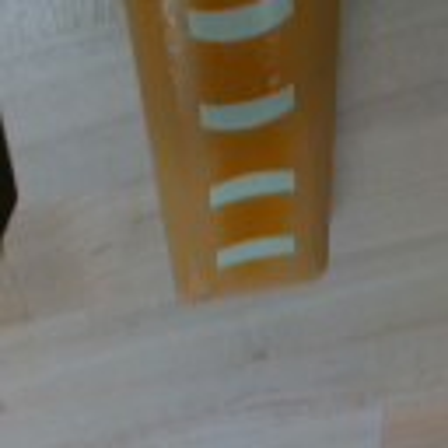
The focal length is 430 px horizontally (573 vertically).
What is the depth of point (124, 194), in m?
0.134
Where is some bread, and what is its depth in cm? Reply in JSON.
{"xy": [236, 141], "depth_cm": 9.9}
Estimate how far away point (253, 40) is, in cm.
9.0
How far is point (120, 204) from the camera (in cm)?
13.6
